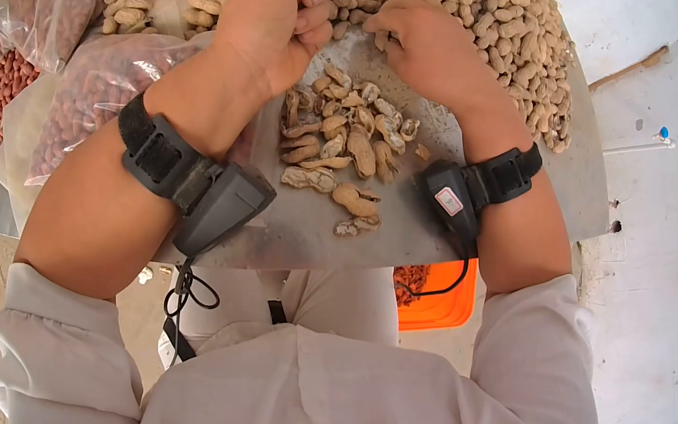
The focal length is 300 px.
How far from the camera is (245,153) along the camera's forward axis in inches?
8.33

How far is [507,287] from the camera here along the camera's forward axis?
0.241 m

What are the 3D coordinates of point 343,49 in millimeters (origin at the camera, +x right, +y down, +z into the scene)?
(6, -160, 261)

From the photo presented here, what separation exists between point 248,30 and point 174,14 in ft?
0.466

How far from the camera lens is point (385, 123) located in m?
0.246

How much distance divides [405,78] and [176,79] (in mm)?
174

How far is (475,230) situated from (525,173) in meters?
0.068

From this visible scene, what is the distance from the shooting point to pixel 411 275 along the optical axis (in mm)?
1009

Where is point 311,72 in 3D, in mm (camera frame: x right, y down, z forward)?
(-25, -127, 250)

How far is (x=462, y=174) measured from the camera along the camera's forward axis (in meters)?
0.226

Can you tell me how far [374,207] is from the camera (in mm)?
229

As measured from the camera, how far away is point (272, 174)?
0.728ft

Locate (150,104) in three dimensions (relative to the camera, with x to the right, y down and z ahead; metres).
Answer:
(-0.106, -0.058, 0.134)

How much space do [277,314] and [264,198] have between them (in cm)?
43.9

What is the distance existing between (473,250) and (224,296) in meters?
0.392

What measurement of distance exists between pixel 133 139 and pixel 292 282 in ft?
1.757

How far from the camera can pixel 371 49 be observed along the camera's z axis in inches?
10.57

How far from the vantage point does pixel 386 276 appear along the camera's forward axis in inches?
21.13
